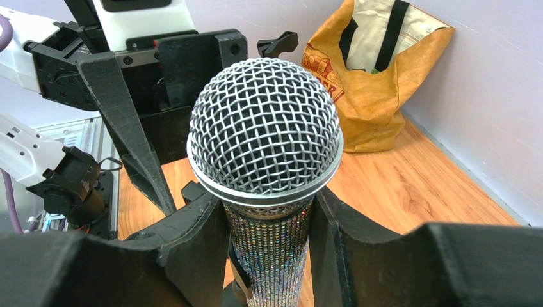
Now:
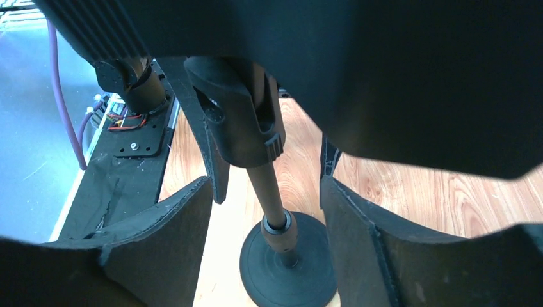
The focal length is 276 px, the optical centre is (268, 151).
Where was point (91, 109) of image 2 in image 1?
[28, 231]
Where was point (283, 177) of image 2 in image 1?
hidden
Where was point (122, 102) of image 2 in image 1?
[58, 218]
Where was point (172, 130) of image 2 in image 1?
[115, 232]
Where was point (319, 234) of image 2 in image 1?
hidden
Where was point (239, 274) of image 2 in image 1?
out of view
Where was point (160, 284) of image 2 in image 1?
on the gripper
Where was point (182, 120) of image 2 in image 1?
[123, 222]
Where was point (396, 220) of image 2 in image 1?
on the gripper
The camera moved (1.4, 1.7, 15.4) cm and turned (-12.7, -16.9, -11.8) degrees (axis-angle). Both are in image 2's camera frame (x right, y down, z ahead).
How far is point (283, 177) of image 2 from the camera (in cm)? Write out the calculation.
Match in image 1: hidden, so can't triangulate
Depth ≈ 35.6 cm
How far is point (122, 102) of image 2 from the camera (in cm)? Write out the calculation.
Match in image 1: (58, 218)
Lens distortion: small
With the camera's turn undone = (58, 218) rotated by (12.7, 16.9, 11.8) degrees = (165, 121)
Disparity in x = 165 − 122 = 43 px
Pixels from centre = 165 − 268 = -103 px
Depth = (focal length × move right − pixels from centre × move ahead) / disparity = (276 × 1.4 − (-103) × 15.4) / 43 = (386.4 − (-1586.2)) / 43 = 1972.6 / 43 = 45.9 cm
